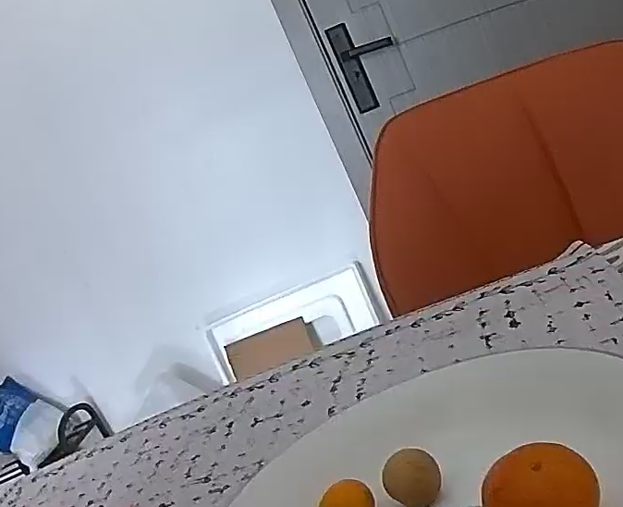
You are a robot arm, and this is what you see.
- lens-to-pixel column 111, row 224 distance: 1.91m
- nearer the camera, pixel column 147, row 227 or pixel column 377, row 468: pixel column 377, row 468
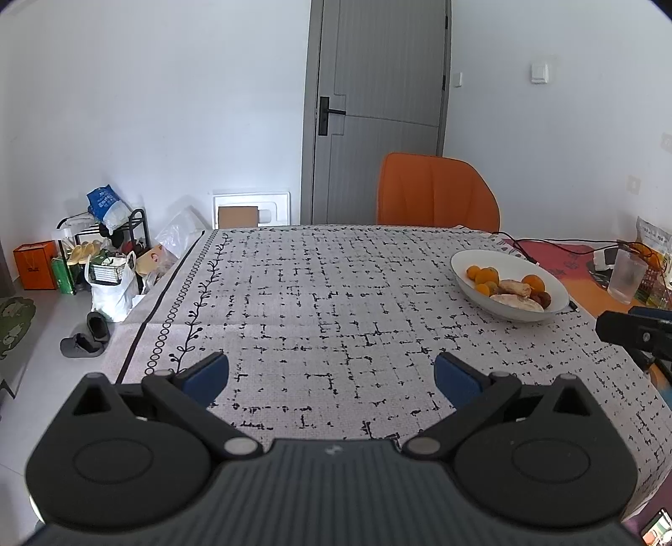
- lens-to-pixel column 230, row 160 distance: 1.67m
- nearer the camera, pixel column 233, row 312 or pixel column 311, row 385: pixel column 311, row 385
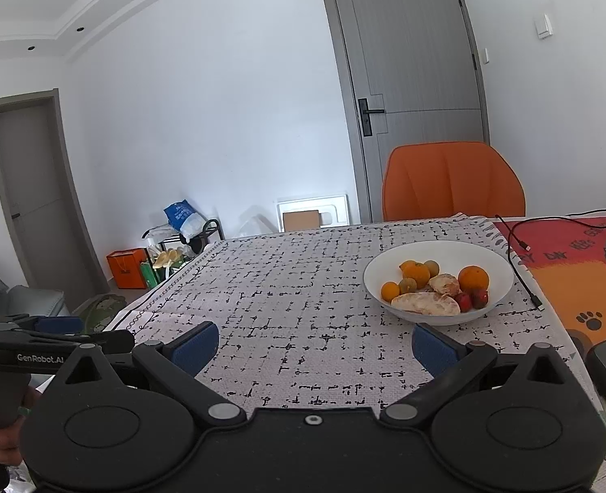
- lens-to-pixel column 480, row 67 distance: 1.37m
- nearer the camera, pixel column 332, row 136 or pixel column 471, row 458: pixel column 471, row 458
